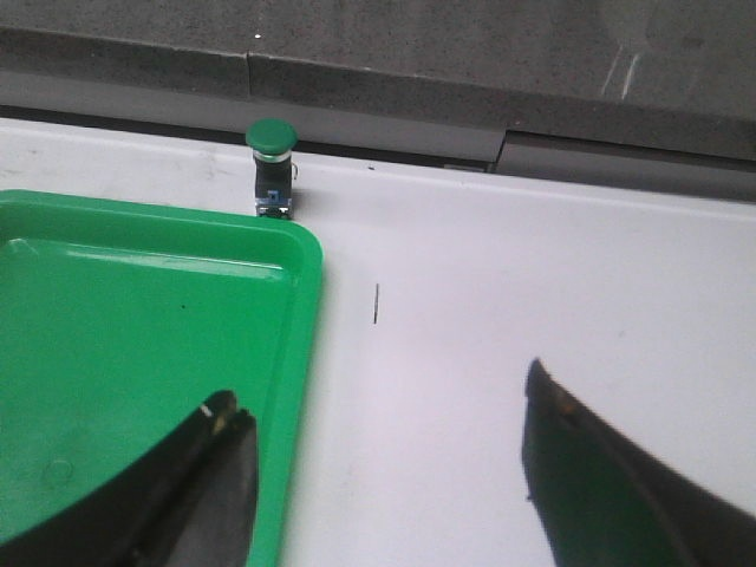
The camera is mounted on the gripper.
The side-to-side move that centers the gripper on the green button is 8.2 centimeters left.
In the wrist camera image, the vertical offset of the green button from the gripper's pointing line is 1.1 centimeters up.
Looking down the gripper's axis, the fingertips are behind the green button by 34.6 centimeters.
